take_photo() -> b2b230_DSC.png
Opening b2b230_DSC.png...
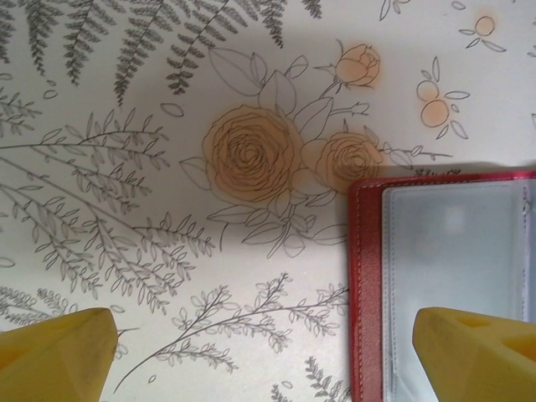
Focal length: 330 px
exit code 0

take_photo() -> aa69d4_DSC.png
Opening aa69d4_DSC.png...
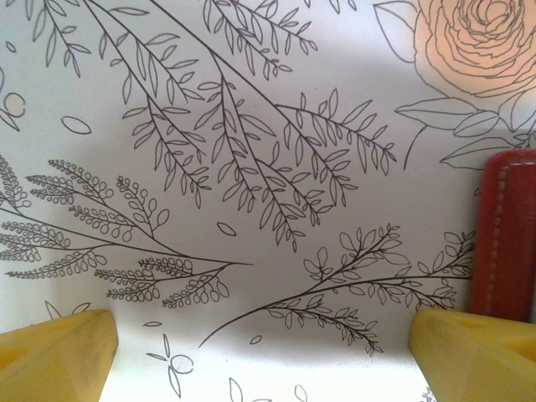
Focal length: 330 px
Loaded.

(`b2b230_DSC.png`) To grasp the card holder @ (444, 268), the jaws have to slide right.
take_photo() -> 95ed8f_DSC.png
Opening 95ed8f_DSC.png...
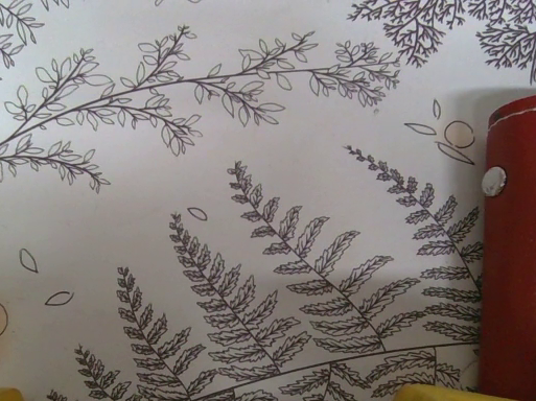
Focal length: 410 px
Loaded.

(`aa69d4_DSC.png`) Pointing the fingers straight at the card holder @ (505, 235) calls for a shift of 57 mm to the right and 29 mm up.
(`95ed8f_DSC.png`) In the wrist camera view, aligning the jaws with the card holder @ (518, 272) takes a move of 60 mm to the right and 31 mm up.
